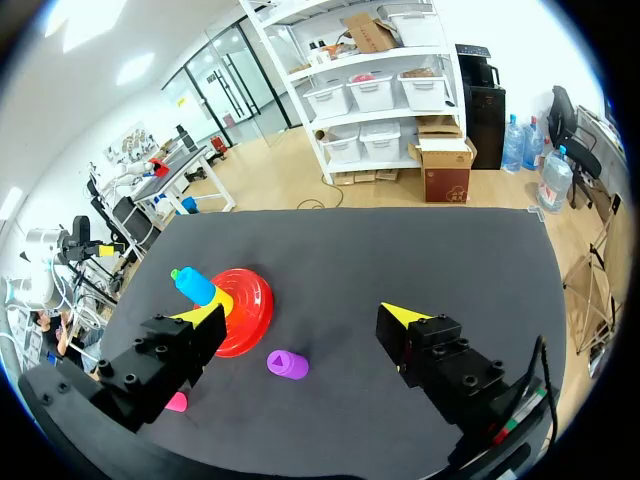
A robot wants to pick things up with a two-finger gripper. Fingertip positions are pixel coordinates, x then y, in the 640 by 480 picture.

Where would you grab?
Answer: [[284, 384], [297, 347]]

